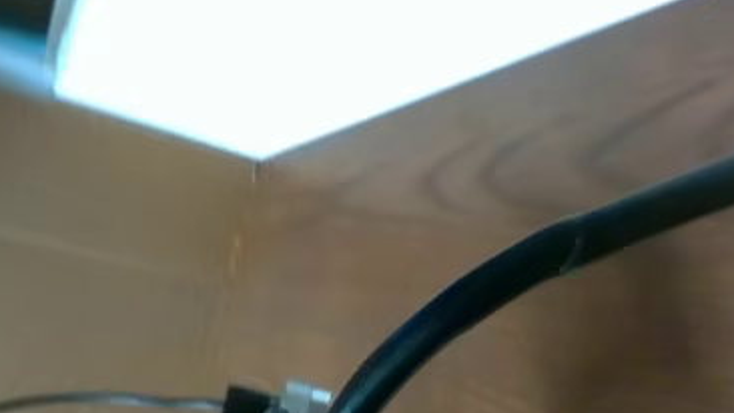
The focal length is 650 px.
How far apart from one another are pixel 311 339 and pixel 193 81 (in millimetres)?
354

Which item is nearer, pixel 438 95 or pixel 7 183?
pixel 438 95

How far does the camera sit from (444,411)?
1.796 feet

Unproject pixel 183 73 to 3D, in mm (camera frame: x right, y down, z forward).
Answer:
(-227, -165, 788)

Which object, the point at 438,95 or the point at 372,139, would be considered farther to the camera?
the point at 372,139

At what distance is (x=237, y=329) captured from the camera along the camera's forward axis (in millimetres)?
1004

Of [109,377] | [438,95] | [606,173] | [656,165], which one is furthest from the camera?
[109,377]

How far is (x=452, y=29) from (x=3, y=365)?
79.2 cm

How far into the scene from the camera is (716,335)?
37.6 cm

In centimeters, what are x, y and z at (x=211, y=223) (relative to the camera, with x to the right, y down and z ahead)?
(-26.2, 2.9, 107.3)

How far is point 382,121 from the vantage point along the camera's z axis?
2.534ft

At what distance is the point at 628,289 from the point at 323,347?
0.404m

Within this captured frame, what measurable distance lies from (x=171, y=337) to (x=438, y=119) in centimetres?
61.0

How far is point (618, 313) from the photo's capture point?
0.433 m

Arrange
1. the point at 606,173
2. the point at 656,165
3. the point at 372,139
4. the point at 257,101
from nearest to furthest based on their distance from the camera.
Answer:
the point at 656,165 → the point at 606,173 → the point at 372,139 → the point at 257,101

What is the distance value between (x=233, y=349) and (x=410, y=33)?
2.027 ft

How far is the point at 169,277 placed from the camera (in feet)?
3.392

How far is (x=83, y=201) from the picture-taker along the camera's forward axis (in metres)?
0.966

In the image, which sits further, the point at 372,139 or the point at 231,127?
the point at 231,127

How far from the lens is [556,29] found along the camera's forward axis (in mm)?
529

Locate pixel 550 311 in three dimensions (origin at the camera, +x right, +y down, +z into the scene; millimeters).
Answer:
(129, 75, 480)

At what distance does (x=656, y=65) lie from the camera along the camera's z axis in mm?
459

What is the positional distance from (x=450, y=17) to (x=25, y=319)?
75.9 cm
